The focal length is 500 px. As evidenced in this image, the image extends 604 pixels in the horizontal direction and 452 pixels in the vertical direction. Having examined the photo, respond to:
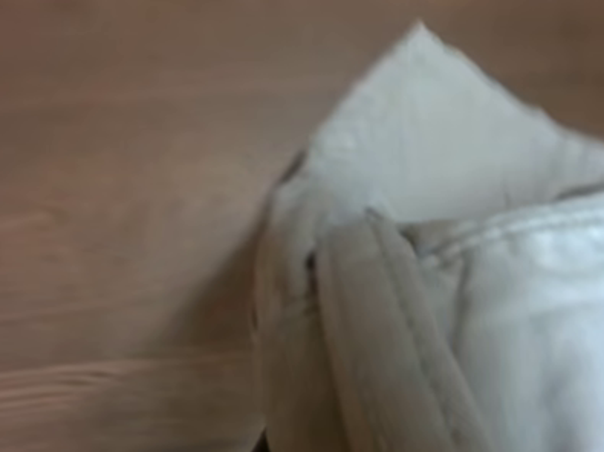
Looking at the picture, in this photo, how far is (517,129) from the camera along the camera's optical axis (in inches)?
17.84

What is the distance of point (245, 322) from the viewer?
1.344 feet

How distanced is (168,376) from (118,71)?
260mm

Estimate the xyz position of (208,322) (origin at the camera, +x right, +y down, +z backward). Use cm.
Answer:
(-7.4, 7.8, -40.8)

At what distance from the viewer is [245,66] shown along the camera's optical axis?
1.464 feet

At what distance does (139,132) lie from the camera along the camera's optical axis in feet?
1.408

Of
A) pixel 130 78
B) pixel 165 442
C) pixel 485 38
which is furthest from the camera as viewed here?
pixel 485 38

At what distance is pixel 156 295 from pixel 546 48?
43.3cm

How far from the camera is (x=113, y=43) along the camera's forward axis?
1.444 ft

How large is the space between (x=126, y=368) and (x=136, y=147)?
18.0cm

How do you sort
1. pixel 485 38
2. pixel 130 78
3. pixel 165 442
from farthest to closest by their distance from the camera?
pixel 485 38 → pixel 130 78 → pixel 165 442

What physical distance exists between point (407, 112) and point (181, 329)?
272 millimetres

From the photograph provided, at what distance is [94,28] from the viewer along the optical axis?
1.447 feet

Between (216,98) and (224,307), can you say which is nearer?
(224,307)

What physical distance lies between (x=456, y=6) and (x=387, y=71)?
0.333ft

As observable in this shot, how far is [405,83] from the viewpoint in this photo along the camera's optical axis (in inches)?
17.90

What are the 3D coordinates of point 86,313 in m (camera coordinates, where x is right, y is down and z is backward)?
(-0.169, 0.069, -0.402)

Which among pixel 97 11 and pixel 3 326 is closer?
pixel 3 326

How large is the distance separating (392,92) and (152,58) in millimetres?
215

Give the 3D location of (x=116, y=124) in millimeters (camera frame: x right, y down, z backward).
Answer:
(-155, -86, -429)

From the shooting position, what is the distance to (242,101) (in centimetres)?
44.1

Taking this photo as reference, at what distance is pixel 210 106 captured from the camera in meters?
0.438

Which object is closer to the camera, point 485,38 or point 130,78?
point 130,78
